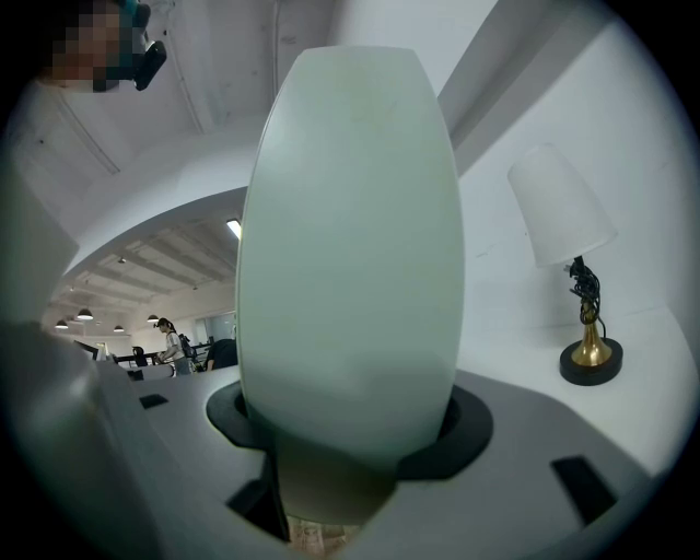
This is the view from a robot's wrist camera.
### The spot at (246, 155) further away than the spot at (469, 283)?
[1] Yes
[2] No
[1] Yes

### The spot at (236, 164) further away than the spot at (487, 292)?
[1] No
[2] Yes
[2] Yes

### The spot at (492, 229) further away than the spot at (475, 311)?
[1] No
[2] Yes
[1] No

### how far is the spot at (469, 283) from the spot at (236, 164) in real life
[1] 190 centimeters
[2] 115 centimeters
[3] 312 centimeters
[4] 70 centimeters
[1] 190 centimeters

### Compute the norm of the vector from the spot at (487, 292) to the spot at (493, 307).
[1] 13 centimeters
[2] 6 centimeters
[2] 6 centimeters

